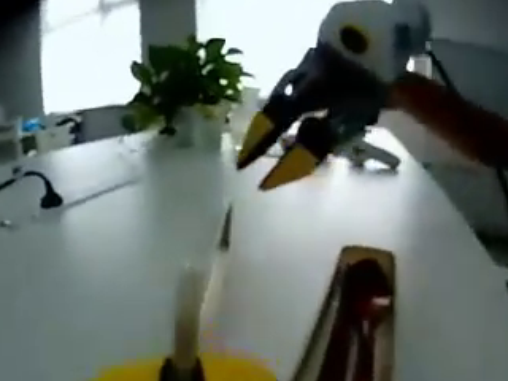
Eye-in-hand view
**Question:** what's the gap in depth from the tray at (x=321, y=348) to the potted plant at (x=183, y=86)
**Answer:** 80.2 cm.

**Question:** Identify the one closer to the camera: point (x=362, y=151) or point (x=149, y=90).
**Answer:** Point (x=362, y=151).

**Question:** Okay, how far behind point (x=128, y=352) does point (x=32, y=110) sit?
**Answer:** 337.9 cm.

